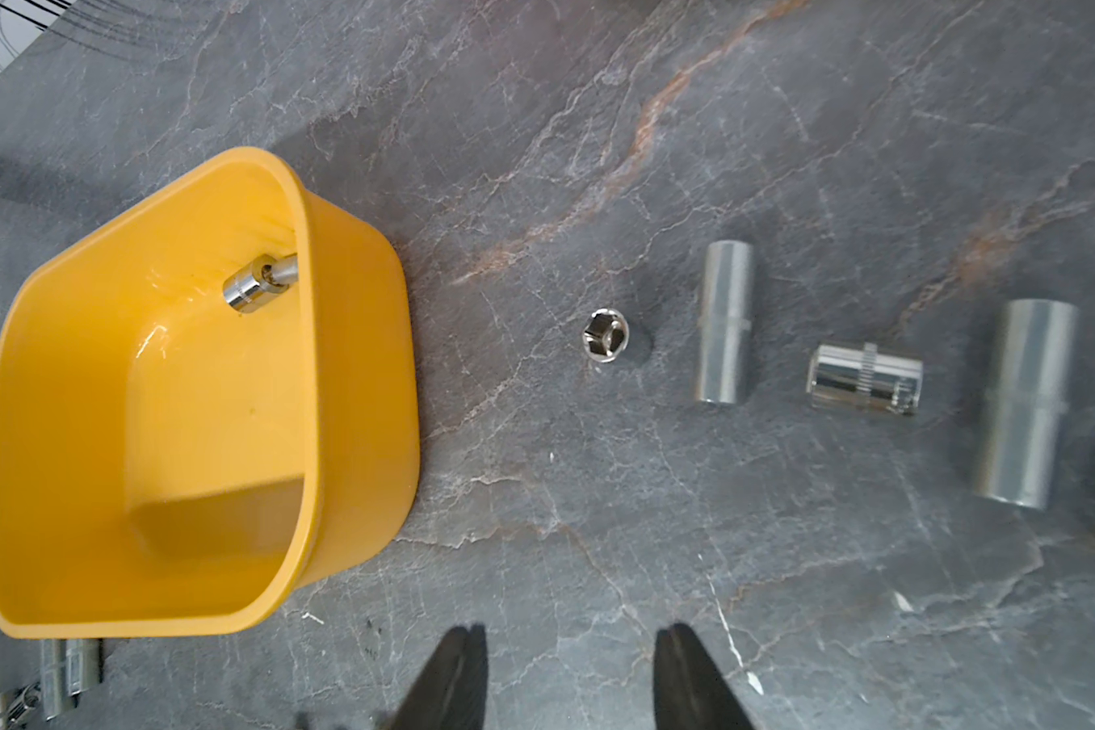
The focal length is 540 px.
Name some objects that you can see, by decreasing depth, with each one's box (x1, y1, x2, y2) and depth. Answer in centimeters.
1. silver metal socket: [38, 639, 75, 720]; 32.4 cm
2. silver metal socket: [65, 639, 102, 696]; 31.6 cm
3. silver metal socket: [223, 254, 299, 313]; 27.2 cm
4. silver metal socket: [582, 308, 652, 365]; 17.5 cm
5. silver metal socket: [693, 240, 756, 405]; 16.8 cm
6. silver metal socket: [806, 342, 923, 415]; 14.6 cm
7. silver metal socket: [972, 300, 1079, 509]; 13.3 cm

